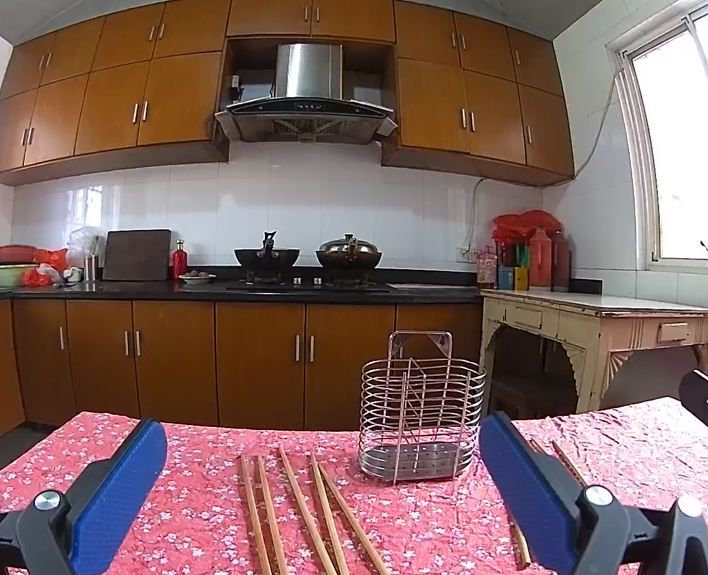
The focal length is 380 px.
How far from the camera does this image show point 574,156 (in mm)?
1885

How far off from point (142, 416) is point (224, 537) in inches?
57.54

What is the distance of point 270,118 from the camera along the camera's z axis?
1641 millimetres

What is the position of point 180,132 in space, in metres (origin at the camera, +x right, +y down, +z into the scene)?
(-0.817, -0.761, 1.572)

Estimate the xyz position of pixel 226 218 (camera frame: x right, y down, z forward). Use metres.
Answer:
(-0.699, -0.391, 1.981)

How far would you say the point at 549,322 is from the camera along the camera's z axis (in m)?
1.068

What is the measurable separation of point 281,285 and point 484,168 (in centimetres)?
130.4

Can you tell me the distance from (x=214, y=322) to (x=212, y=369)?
201mm

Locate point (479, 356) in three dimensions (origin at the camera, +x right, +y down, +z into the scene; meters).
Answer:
(0.573, 0.307, 1.632)

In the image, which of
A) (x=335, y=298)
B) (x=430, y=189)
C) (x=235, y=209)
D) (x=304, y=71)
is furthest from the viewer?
(x=430, y=189)

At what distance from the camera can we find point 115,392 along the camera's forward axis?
4.590 ft

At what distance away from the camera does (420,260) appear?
7.072 ft

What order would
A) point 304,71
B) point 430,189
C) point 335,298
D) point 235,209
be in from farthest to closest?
point 430,189 > point 235,209 > point 304,71 > point 335,298

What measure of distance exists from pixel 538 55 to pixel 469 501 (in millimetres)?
2489

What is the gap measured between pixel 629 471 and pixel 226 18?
7.593ft

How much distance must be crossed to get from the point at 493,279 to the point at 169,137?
1891 mm

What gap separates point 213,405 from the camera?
1.473m

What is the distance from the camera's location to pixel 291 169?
6.642 feet

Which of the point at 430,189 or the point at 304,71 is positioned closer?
the point at 304,71

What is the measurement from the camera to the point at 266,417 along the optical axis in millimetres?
1512

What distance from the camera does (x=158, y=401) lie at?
1.433 meters

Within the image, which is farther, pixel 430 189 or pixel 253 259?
pixel 430 189

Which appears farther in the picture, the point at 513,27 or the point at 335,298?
the point at 513,27
